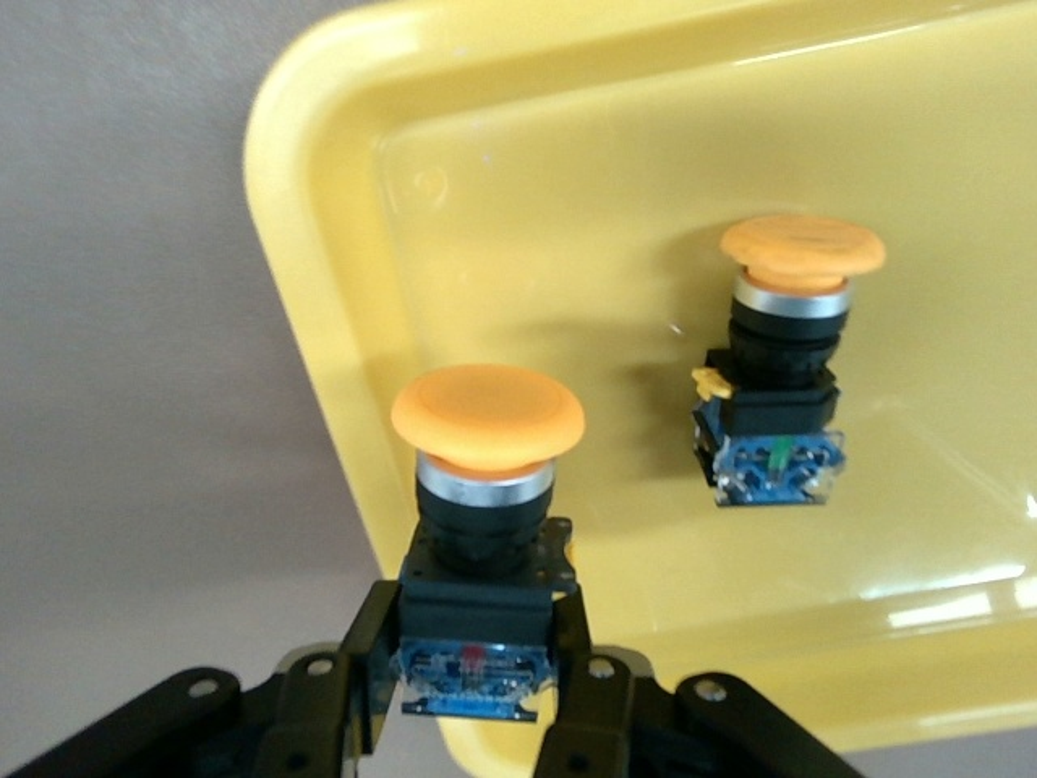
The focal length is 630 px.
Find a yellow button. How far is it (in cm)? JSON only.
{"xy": [491, 422], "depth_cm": 12.3}
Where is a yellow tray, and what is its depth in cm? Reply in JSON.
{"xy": [491, 179], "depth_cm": 17.1}
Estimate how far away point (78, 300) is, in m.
0.184
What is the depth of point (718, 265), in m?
0.185
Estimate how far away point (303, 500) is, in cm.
21.6
